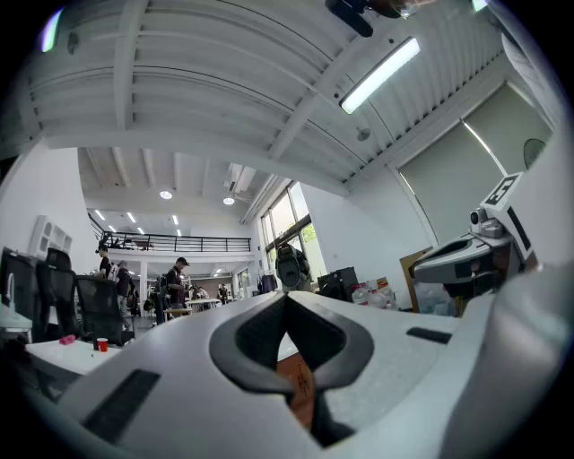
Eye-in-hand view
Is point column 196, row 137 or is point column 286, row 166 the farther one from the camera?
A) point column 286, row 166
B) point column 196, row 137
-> A
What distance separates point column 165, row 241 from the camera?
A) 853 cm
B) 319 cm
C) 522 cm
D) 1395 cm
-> C
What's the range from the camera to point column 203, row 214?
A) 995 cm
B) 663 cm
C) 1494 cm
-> B
